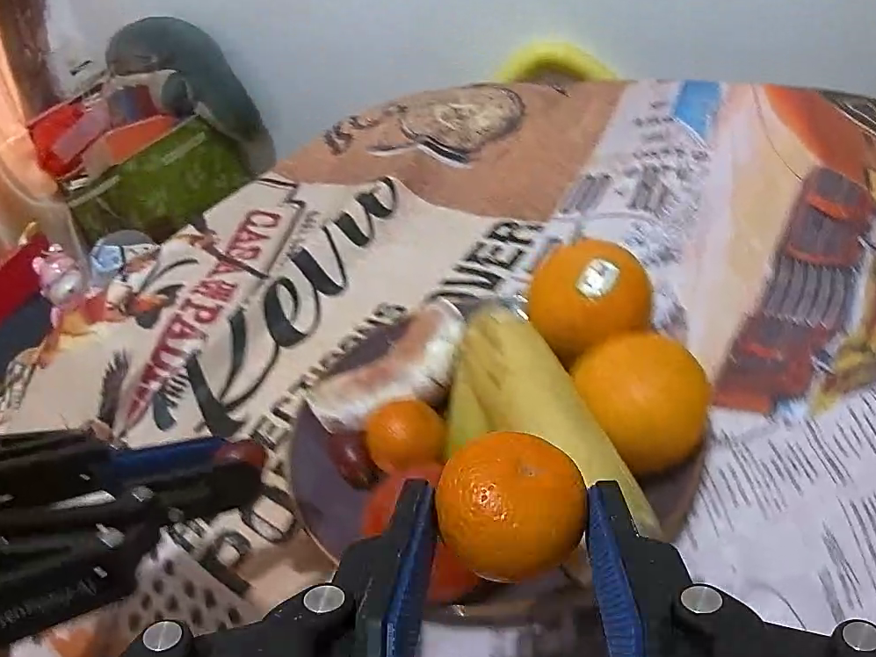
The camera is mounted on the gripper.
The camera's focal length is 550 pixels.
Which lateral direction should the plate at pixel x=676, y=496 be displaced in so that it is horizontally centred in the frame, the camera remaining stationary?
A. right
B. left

B

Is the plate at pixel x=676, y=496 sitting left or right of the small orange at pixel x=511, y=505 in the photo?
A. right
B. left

A

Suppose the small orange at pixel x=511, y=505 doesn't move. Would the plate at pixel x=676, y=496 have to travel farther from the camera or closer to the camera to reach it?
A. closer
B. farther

A

